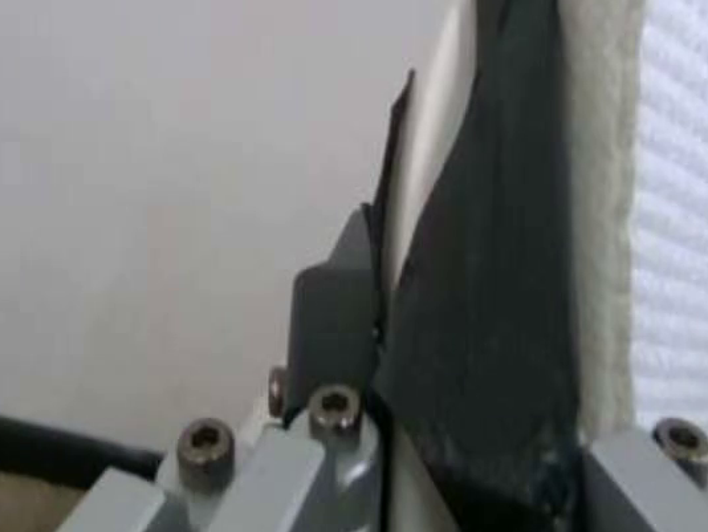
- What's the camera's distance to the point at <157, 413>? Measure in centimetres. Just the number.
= 61.3
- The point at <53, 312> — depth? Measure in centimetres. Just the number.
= 54.4
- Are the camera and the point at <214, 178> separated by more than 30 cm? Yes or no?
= Yes
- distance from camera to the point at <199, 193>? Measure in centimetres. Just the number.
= 49.3
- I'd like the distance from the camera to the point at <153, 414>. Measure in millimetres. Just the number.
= 614
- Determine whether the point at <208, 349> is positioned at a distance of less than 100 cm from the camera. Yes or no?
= Yes
